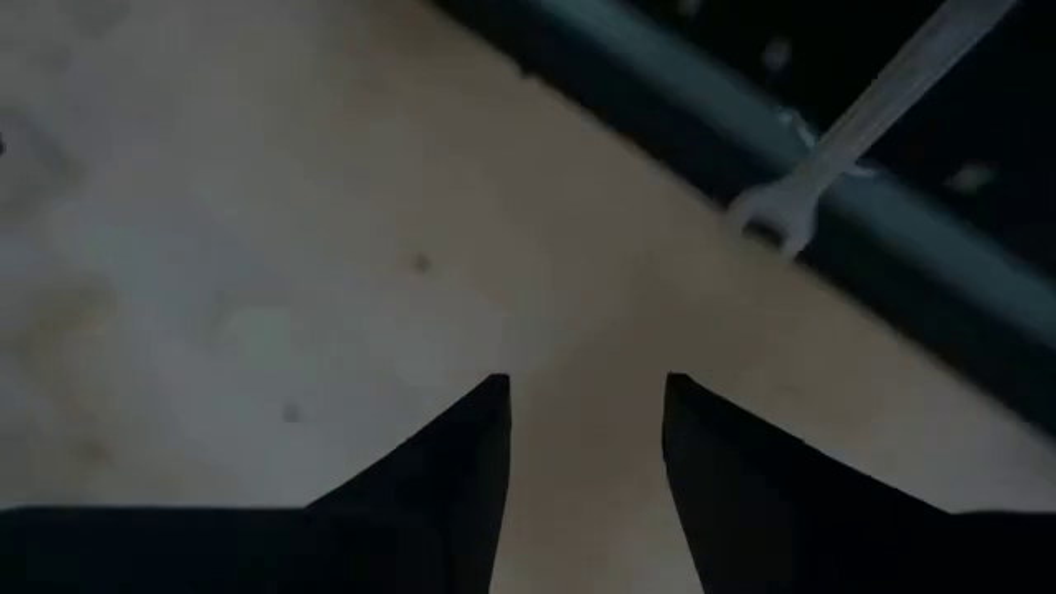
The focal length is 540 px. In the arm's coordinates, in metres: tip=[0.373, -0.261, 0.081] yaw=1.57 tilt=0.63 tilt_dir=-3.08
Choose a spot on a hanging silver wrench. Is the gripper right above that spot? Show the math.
Hanging silver wrench: pixel (858, 134)
Going straight down, the gripper lands at: (572, 414)
Error right in the image ≈ 0.078 m
Error up in the image ≈ 0.070 m
Image right, in the arm's axes = (cos(yaw), sin(yaw)) = (cos(1.57), sin(1.57)) = (0.001, 1.000)
Image up, in the arm's axes = (-sin(yaw), cos(yaw)) = (-1.000, 0.001)
Move = error right × image right + error up × image up = 0.078 × (0.001, 1.000) + 0.070 × (-1.000, 0.001) = (-0.070, 0.078) m
Goal = tip + move = (0.373, -0.261) + (-0.070, 0.078) = (0.303, -0.183) m
Length of the move = √((-0.070)² + 0.078²) = 0.105 m
Lined up (within 0.02 m)? 0.105 ≥ 0.02, so no
